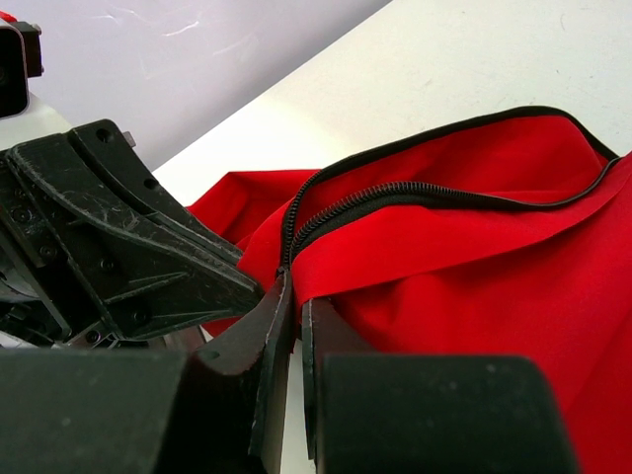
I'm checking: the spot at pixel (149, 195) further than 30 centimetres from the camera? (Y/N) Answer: N.
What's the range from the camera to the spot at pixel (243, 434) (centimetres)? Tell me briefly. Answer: The range from the camera to the spot at pixel (243, 434) is 6.5 centimetres.
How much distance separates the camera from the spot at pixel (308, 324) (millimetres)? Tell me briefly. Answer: The depth of the spot at pixel (308, 324) is 98 millimetres.
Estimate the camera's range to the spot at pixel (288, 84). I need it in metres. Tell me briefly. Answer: Relative to the camera, the spot at pixel (288, 84) sits at a depth of 0.673 metres.
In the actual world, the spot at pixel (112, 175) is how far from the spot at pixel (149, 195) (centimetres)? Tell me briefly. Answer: distance from the spot at pixel (112, 175) to the spot at pixel (149, 195) is roughly 1.9 centimetres
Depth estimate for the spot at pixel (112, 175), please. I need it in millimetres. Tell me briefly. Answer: The distance from the camera to the spot at pixel (112, 175) is 183 millimetres.
